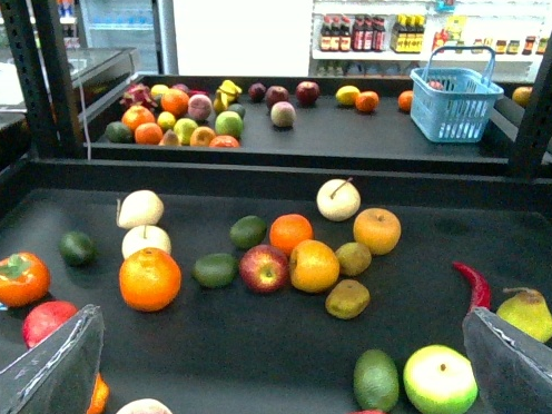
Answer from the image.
- Please report the distance between the lens and the lemon at pixel (350,95). I need it in cm.
- around 168.5 centimeters
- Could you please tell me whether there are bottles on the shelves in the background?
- Yes, there are several bottles on the shelves in the background.
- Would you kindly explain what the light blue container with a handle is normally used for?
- It is a basket normally used for carrying items such as shopping.
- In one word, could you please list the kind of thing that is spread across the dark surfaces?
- Produce
- From this vantage point, how far off is point (153,235), in cm?
- around 76.2 centimeters
